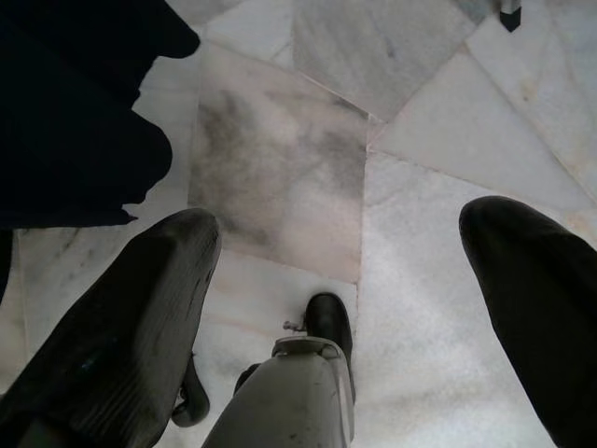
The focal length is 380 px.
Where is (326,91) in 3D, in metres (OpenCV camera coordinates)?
(0.047, -0.225, 0.666)

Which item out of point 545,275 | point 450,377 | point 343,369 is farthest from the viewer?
point 450,377

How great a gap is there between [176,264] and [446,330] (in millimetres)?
627

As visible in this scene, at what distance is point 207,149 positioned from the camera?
0.678 m

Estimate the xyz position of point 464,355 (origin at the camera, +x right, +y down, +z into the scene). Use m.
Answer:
(0.266, 0.218, 0.609)

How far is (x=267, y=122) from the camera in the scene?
0.671 metres

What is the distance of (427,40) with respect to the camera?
2.158 feet

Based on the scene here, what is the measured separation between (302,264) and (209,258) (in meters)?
0.552

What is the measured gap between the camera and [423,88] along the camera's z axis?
65.2 centimetres

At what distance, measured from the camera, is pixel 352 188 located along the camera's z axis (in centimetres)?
64.7

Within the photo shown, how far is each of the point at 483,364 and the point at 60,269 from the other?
2.472 ft

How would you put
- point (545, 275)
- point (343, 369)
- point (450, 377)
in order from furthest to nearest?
point (450, 377) > point (343, 369) > point (545, 275)

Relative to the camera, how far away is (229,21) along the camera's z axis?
27.32 inches

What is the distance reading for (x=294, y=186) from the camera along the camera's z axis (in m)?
0.656

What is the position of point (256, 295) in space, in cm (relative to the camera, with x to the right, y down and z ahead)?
(-7.4, 12.8, 64.6)

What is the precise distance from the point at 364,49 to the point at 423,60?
0.104 metres

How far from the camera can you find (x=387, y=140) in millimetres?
649

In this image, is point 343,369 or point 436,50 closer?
point 343,369

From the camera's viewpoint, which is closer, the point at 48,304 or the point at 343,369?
the point at 343,369

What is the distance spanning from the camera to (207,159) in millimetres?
677

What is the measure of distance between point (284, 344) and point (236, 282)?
0.357 m

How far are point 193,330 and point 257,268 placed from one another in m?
0.571

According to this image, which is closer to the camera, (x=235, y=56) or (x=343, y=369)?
(x=343, y=369)
